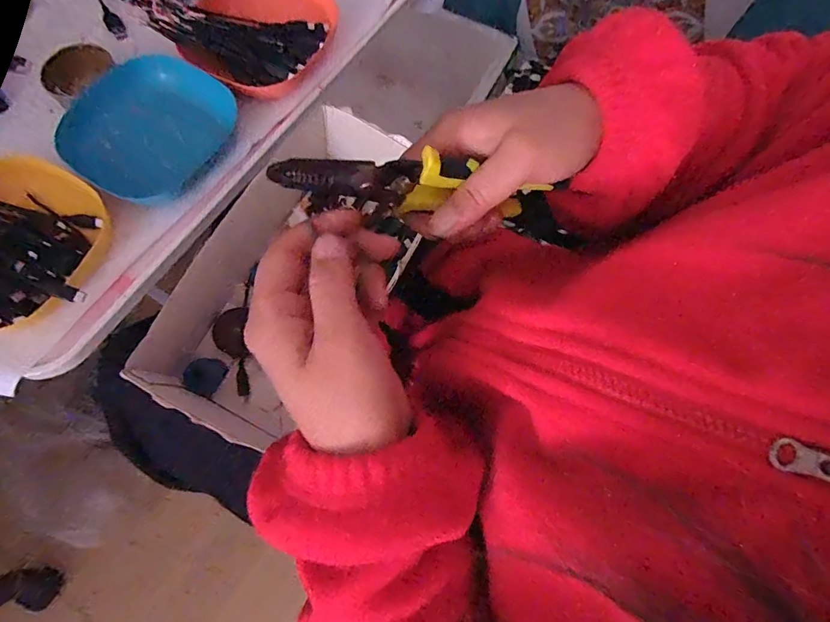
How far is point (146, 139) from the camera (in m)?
0.391
